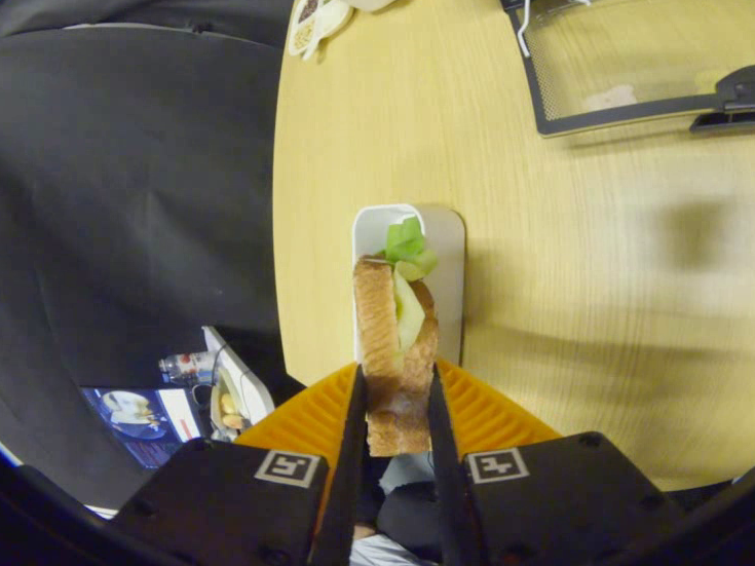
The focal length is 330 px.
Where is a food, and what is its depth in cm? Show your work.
Position in the image: (405, 359)
Edges: (358, 338), (437, 335)
Apparent size = sqrt((437 - 358)^2 + (338 - 335)^2) = 79 px
True size ≈ 3.2 cm
Depth = focal length * true size / apparent size = 330 * 3.2 / 79 = 13.4 cm
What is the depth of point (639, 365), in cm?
14.6
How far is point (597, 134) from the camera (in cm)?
16.7
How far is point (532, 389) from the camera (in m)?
0.197
